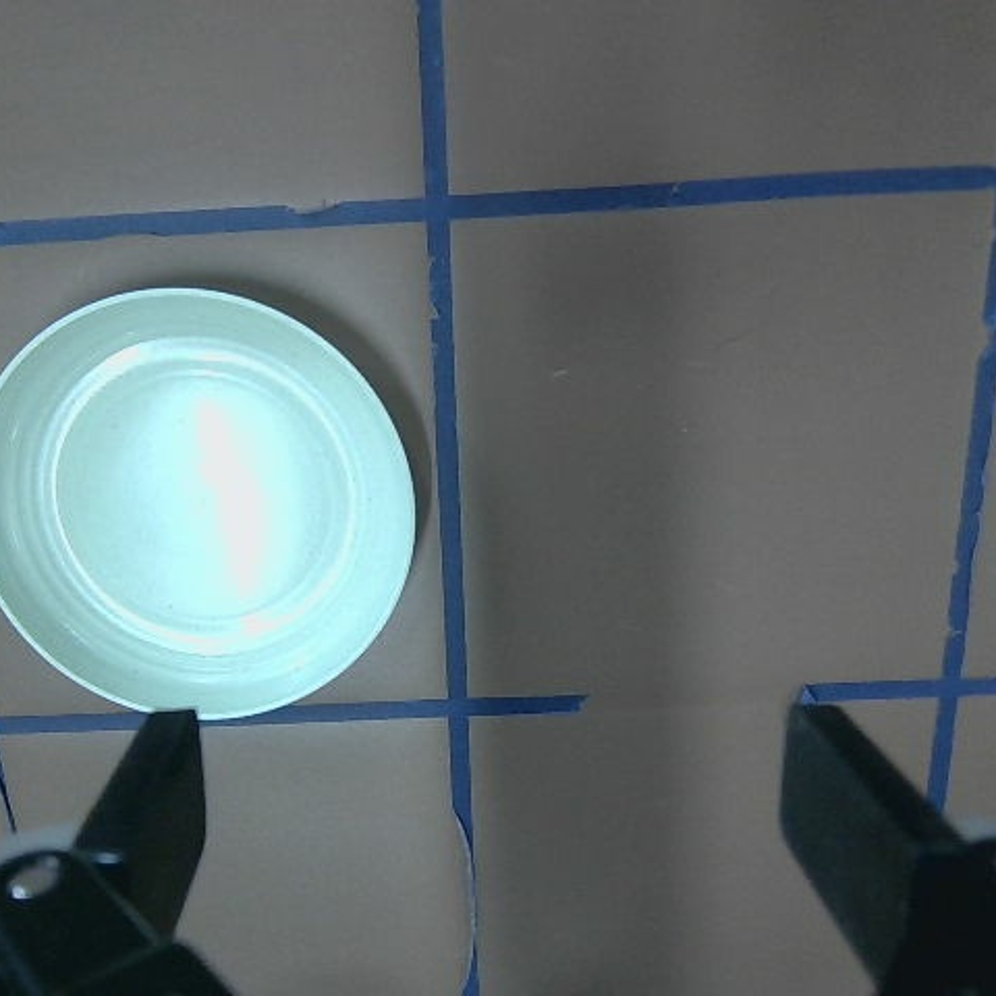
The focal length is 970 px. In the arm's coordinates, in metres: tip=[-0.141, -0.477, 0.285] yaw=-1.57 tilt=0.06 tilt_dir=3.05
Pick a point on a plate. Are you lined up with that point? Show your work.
Plate: at (191, 505)
Spot straight below the gripper: (463, 412)
Offset right in the image ≈ -0.125 m
Offset up in the image ≈ -0.040 m
Image right, in the arm's axes = (cos(yaw), sin(yaw)) = (cos(-1.57), sin(-1.57)) = (0.001, -1.000)
Image up, in the arm's axes = (-sin(yaw), cos(yaw)) = (1.000, 0.001)
Move = offset right × image right + offset up × image up = -0.125 × (0.001, -1.000) + (-0.040) × (1.000, 0.001) = (-0.040, 0.125) m
New position = tip + move = (-0.141, -0.477) + (-0.040, 0.125) = (-0.181, -0.352) m
Distance to move = √((-0.040)² + 0.125²) = 0.131 m
Lined up (within 0.02 m)? 0.131 ≥ 0.02, so no
